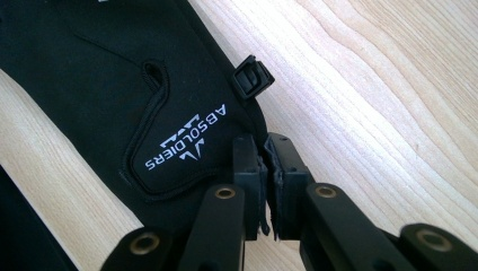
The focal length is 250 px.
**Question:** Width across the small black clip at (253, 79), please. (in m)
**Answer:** 0.014 meters

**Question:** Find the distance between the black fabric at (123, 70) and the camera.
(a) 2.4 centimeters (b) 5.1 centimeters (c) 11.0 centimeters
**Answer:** (c)

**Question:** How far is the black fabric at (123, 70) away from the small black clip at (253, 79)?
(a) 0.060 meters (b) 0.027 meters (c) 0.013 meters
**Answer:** (a)

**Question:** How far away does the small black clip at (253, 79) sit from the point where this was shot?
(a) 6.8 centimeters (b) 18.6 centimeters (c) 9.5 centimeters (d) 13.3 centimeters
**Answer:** (c)

